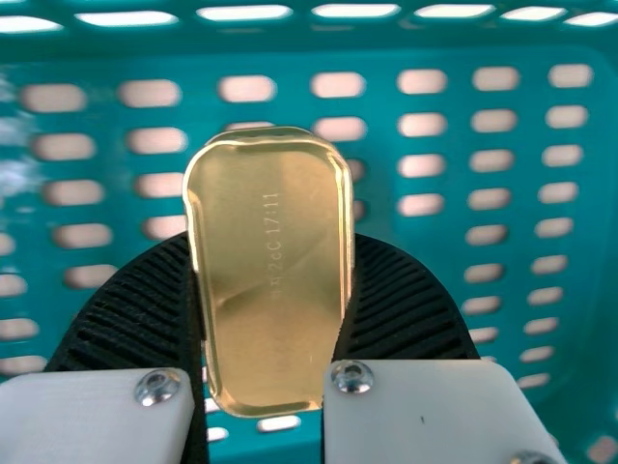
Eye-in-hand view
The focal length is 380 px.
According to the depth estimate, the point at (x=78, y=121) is 14.2 cm from the camera.
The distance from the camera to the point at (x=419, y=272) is 10.5 cm.
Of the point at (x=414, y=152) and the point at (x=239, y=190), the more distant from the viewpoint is the point at (x=414, y=152).
